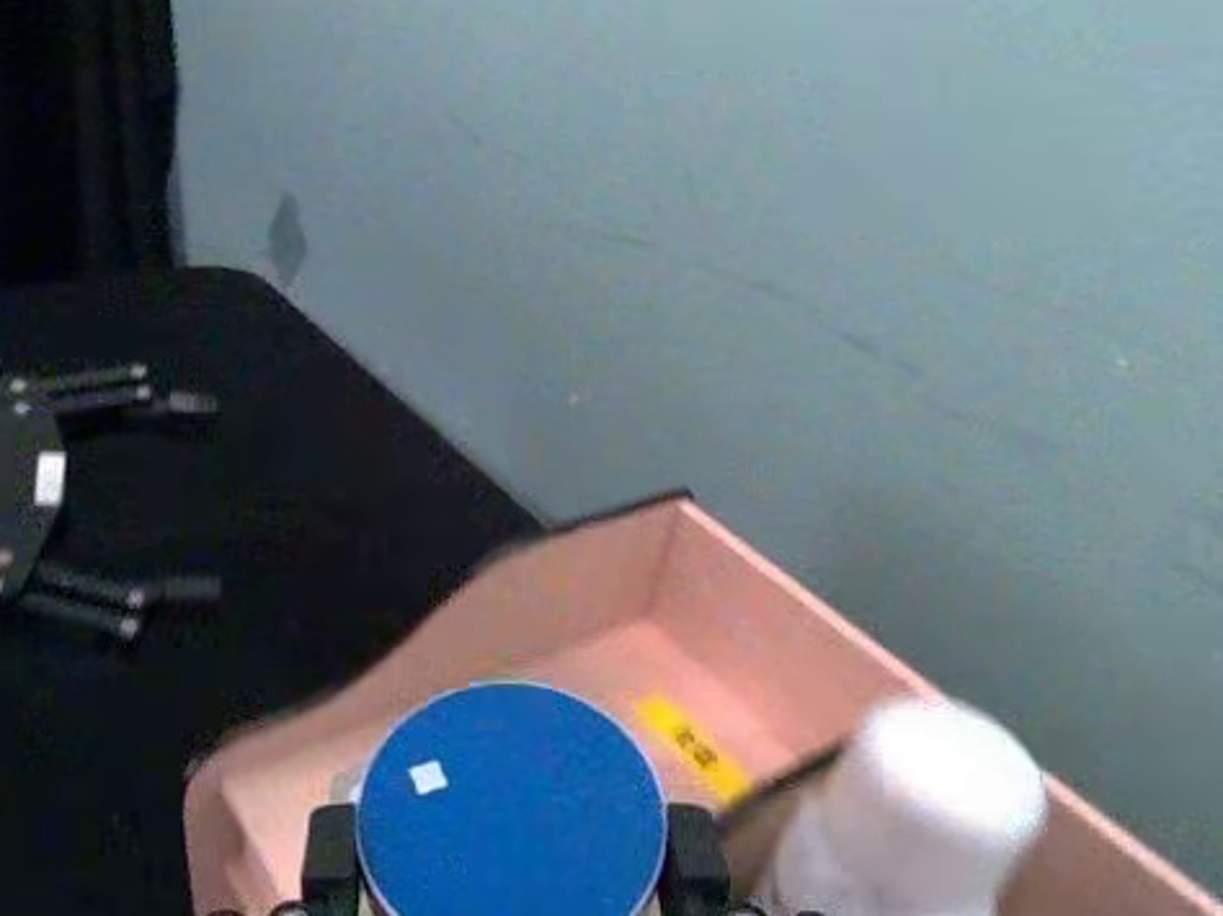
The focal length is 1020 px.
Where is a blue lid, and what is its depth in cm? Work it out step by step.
Position in the image: (512, 806)
Endpoints: (357, 825), (664, 825)
Apparent size = 664 − 357 = 307 px
True size ≈ 4.6 cm
Depth = focal length × true size ÷ apparent size = 1020 × 4.6 ÷ 307 = 15.3 cm
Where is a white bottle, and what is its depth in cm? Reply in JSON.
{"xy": [909, 839], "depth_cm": 18.7}
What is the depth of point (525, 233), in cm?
53.8
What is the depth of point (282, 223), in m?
0.78
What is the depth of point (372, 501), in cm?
58.4
